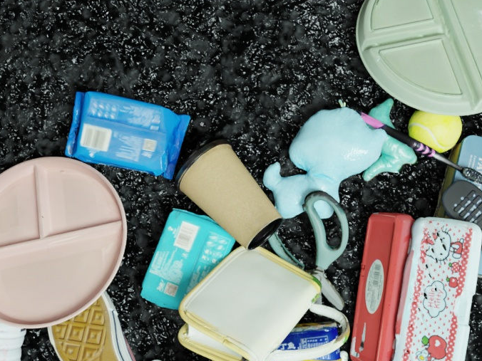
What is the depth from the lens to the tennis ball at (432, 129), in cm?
83.8
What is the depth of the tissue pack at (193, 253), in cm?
85.4
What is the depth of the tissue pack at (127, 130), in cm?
87.0
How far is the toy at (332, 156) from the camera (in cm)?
85.1
